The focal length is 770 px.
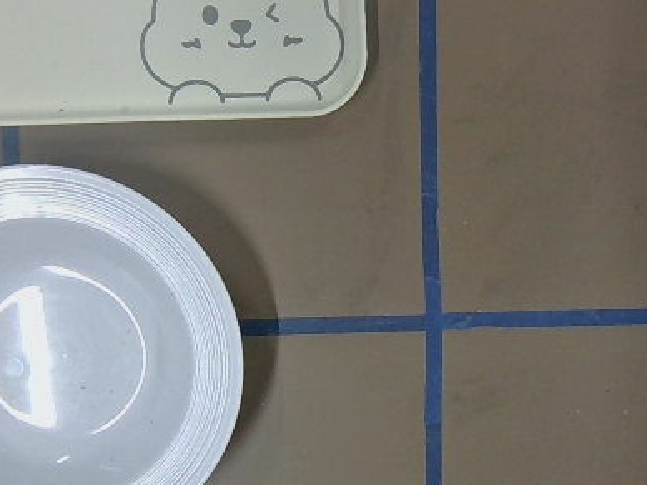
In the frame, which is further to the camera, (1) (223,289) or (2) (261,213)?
(2) (261,213)

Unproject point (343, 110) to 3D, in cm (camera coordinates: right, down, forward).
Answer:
(1.2, -7.7, 45.3)

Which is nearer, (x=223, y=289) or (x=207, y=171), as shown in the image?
(x=223, y=289)

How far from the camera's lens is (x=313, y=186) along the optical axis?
1.498 feet

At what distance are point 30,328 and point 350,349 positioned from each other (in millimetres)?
187

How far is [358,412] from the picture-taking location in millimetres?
463

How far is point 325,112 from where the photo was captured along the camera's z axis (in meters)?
0.442

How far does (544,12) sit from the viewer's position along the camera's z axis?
1.458ft

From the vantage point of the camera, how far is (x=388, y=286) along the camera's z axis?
0.458 m

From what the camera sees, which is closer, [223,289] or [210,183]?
[223,289]

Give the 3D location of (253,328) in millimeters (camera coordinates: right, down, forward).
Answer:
(-41, 51, 463)

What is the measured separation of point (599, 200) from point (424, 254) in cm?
10.9

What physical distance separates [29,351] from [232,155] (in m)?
0.166

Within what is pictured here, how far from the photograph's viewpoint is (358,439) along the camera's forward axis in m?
0.464

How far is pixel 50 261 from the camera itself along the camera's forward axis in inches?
17.91

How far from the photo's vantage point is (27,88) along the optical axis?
1.506 feet

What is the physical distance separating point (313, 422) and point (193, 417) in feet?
0.235

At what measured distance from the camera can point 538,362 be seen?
17.96 inches

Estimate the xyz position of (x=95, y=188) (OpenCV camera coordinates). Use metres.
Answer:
(-0.123, -0.029, 0.432)

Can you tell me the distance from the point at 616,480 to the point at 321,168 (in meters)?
0.264

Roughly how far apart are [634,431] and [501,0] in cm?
27.2
